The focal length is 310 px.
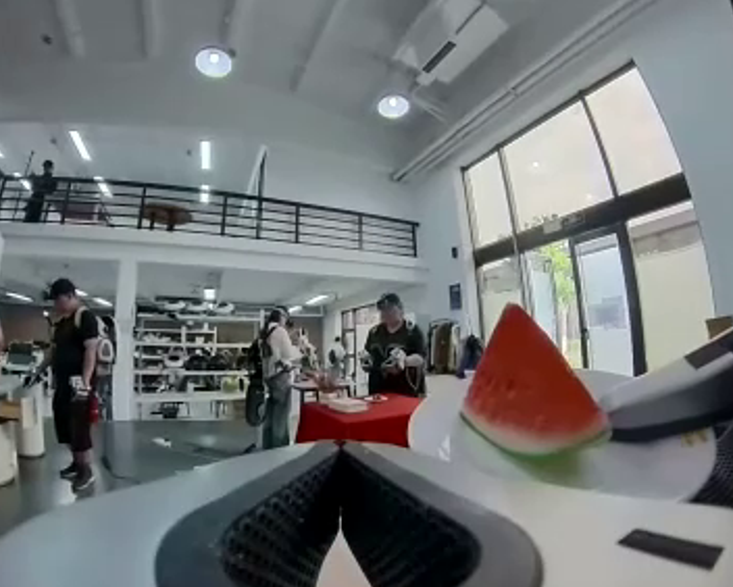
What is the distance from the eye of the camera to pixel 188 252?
13.701 ft

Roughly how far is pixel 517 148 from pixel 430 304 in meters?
3.150

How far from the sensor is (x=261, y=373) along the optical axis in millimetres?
2867

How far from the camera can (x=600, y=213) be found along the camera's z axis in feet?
11.896

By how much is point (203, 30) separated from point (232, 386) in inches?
225.85

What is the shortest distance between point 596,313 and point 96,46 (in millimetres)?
8597

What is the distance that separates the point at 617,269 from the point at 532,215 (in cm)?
150.6

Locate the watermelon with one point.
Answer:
(527, 394)

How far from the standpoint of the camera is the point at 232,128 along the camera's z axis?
488.9 cm

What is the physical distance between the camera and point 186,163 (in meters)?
5.448

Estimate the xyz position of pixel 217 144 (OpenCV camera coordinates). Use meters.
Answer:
(-2.741, -2.794, 5.161)

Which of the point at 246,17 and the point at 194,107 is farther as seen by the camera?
the point at 194,107

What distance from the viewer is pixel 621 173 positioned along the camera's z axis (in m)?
3.398

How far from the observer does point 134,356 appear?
3.798 meters

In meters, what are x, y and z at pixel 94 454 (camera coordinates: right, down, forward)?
(-2.547, 1.577, 2.205)

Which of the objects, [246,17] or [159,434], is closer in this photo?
[159,434]

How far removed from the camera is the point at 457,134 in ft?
16.493

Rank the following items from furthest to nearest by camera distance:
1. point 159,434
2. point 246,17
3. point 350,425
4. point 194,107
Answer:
point 194,107 → point 246,17 → point 159,434 → point 350,425
